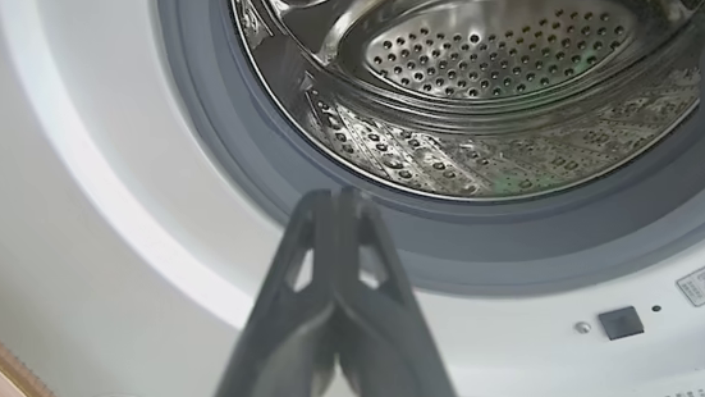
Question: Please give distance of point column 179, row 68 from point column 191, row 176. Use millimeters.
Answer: Approximately 73 mm

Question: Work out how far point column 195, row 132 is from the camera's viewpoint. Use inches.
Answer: Approximately 14.9 in

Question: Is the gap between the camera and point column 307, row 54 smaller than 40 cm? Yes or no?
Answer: No

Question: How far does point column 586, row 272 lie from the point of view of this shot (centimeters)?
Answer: Approximately 38.5 cm

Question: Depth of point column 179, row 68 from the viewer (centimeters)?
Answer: Approximately 35.5 cm

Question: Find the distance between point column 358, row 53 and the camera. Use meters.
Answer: Approximately 0.749 m

